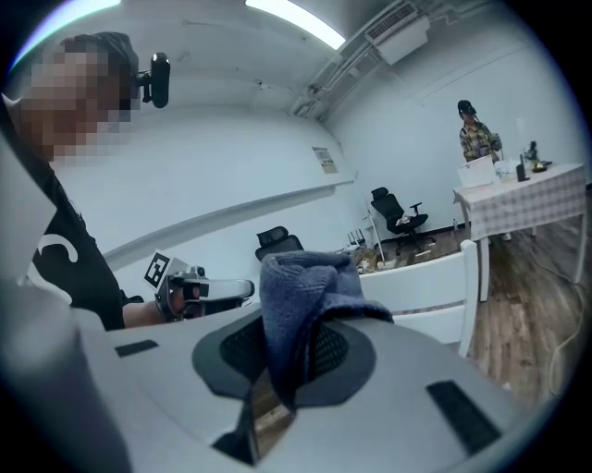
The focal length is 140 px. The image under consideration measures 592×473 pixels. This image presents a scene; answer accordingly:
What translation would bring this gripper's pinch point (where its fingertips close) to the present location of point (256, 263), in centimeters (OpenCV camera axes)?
(-35.3, 24.1, 137.2)

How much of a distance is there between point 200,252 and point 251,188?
84.3cm

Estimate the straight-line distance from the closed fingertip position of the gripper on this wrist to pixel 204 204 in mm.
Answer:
1384

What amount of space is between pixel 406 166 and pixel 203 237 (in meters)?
3.036

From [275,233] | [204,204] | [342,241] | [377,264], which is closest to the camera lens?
[204,204]

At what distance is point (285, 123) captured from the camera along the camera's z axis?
1942 millimetres

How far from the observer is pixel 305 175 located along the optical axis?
6.234 feet

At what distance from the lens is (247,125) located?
1.578 m

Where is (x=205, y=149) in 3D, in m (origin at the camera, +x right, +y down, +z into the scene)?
(-0.923, -0.962, 1.256)

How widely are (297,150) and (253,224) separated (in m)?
1.340

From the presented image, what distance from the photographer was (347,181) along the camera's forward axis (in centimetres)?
242.4

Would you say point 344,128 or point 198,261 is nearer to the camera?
point 198,261

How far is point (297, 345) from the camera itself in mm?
70

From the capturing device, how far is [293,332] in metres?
0.069

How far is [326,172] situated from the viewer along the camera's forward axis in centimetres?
215.9

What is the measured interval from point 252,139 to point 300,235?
1421 mm

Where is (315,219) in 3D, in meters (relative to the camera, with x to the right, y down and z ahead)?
(0.377, -0.252, 2.015)

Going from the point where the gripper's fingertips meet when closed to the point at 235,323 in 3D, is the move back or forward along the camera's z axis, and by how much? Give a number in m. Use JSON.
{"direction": "back", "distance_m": 0.034}

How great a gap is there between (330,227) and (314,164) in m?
1.030

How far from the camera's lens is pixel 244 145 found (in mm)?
1506

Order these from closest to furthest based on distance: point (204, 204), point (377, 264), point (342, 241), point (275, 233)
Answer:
1. point (204, 204)
2. point (275, 233)
3. point (377, 264)
4. point (342, 241)

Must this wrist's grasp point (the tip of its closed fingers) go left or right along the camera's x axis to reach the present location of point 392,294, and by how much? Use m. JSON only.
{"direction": "right", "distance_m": 0.221}

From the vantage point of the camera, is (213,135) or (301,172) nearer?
(213,135)

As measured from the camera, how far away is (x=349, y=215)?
238.1 centimetres

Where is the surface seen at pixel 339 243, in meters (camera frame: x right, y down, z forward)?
(0.803, 0.111, 2.180)

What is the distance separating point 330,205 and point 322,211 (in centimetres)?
24.5

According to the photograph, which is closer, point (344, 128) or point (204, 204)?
point (204, 204)
